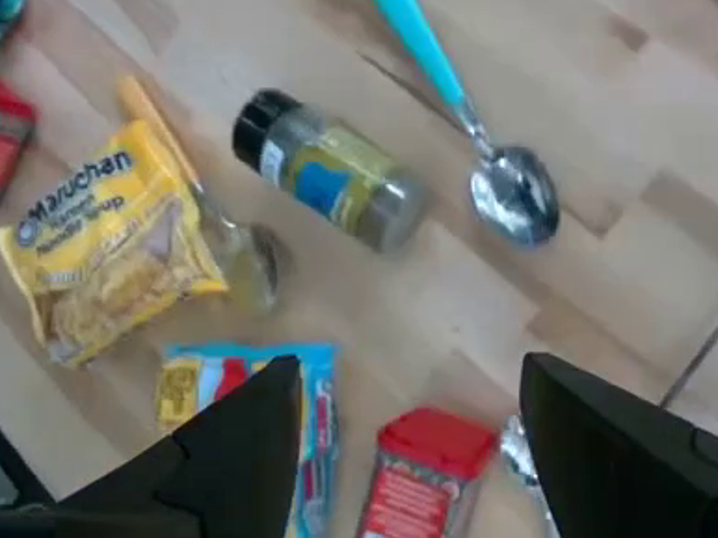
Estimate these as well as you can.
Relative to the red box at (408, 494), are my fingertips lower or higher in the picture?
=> The fingertips are higher in the picture.
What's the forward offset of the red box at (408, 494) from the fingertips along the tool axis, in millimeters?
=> 117 millimeters ahead.
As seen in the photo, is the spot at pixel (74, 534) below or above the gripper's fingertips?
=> The spot at pixel (74, 534) appears below the gripper's fingertips in the photo.
